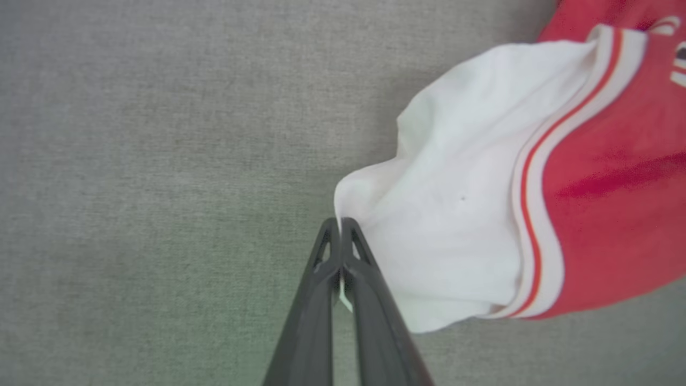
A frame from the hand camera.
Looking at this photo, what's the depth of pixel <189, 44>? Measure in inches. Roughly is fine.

Depth: 5 in.

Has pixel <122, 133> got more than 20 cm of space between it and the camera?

no

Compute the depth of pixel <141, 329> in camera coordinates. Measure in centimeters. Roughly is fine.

11 cm, roughly.

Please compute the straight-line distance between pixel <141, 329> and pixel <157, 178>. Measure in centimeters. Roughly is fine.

It comes to 7 cm.

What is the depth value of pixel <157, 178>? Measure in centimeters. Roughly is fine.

Around 12 cm.

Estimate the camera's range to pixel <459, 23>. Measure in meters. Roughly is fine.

I'd estimate 0.15 m.

